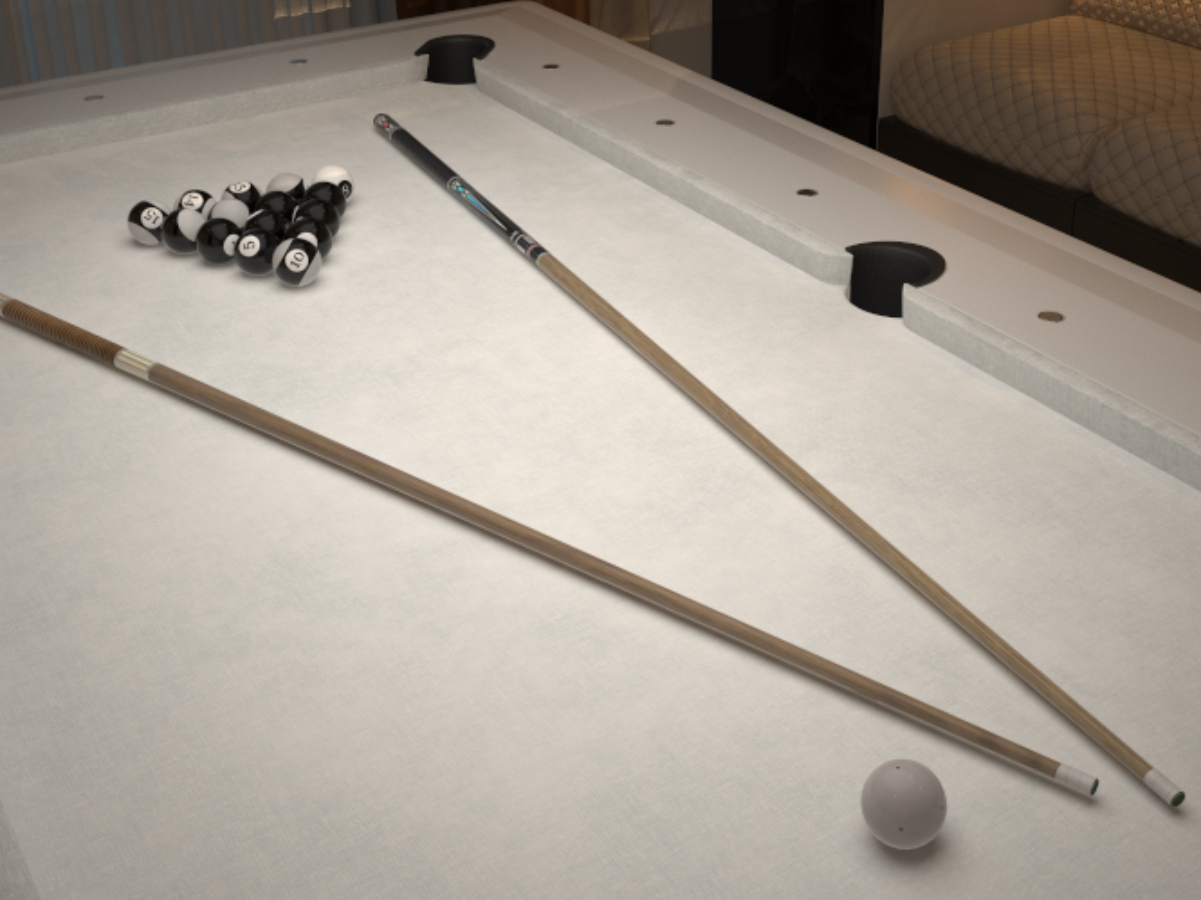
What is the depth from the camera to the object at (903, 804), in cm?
106.6
